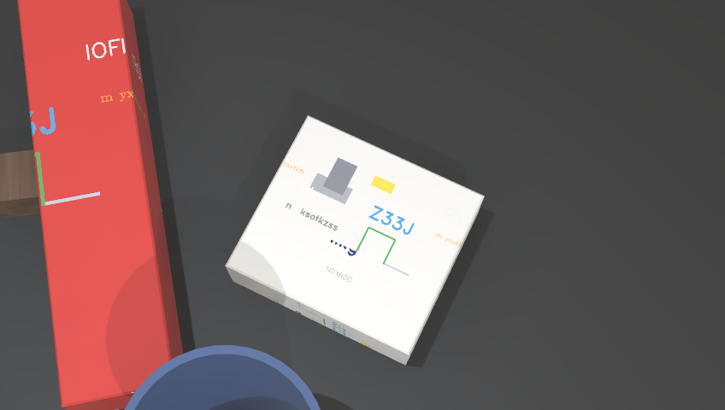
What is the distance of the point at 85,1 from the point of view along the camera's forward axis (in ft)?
1.444

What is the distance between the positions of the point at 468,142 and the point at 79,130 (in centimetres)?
17.4

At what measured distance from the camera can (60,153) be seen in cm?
41.8

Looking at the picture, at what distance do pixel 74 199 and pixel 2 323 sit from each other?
69 millimetres

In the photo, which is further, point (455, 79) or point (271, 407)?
point (455, 79)

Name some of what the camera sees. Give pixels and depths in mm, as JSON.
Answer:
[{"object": "block", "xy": [18, 184], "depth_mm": 429}]

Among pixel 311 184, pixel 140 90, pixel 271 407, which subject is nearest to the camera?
pixel 271 407

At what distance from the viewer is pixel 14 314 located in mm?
434

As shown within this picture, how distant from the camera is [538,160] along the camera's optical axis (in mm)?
457

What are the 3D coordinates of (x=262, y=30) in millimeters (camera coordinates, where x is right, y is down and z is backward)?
(-49, -85, -477)

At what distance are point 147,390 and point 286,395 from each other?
0.174 ft

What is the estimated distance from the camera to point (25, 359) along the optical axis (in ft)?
1.403

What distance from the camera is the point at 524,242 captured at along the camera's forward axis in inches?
17.51

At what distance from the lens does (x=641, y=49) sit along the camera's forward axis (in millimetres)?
475

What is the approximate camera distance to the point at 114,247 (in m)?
0.405

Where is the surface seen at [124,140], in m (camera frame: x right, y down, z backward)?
(-0.101, -0.027, -0.420)

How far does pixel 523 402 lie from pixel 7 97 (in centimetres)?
27.6

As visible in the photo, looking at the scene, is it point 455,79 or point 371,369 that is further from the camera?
point 455,79
